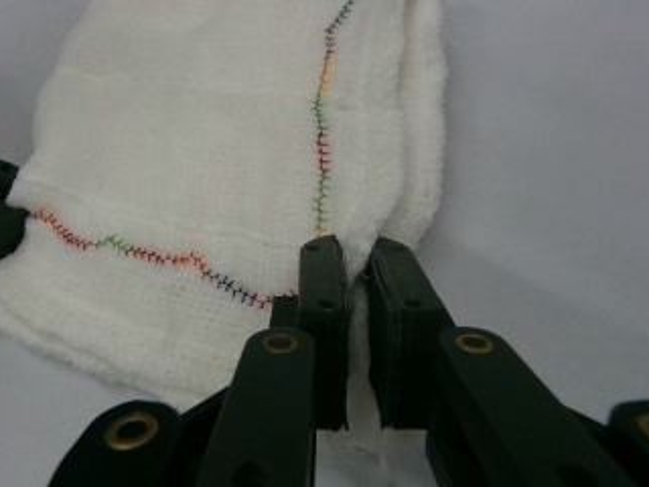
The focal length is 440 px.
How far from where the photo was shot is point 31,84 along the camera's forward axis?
19.2cm

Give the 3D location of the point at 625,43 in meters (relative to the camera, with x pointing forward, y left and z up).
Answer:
(0.136, -0.092, 0.061)

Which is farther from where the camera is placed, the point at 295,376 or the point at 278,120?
the point at 278,120

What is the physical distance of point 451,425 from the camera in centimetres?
6.7

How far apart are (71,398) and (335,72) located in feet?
0.386

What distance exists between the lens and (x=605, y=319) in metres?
0.106

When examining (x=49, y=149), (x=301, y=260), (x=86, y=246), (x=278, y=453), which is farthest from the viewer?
(x=49, y=149)

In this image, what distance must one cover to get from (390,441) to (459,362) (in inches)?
1.19

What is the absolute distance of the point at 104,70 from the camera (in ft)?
0.493

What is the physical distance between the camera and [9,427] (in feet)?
0.415

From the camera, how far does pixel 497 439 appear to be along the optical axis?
0.166 ft

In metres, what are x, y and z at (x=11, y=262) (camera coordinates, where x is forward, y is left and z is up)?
(0.121, 0.088, -0.005)

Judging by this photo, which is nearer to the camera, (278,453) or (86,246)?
(278,453)

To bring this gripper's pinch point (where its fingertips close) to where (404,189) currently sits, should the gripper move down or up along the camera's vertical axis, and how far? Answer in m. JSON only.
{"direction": "up", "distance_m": 0.019}

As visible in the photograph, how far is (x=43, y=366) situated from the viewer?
13.2 centimetres

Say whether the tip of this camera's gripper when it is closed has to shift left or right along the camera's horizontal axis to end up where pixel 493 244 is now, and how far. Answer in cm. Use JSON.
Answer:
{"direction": "right", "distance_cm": 3.9}

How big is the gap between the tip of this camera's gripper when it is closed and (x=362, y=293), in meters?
0.021

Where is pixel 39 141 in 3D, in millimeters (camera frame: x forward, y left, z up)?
(137, 90, 32)

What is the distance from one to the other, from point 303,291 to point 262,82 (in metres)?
0.072

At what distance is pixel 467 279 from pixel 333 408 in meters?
0.057

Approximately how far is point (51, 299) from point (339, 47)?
0.100m

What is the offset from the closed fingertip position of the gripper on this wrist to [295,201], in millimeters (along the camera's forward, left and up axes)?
(-12, 13, 16)

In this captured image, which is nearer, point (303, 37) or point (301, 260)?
point (301, 260)

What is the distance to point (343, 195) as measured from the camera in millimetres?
99

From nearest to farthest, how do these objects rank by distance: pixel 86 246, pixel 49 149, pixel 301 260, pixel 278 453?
pixel 278 453
pixel 301 260
pixel 86 246
pixel 49 149

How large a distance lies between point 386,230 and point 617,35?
0.345 feet

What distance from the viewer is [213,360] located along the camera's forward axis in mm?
93
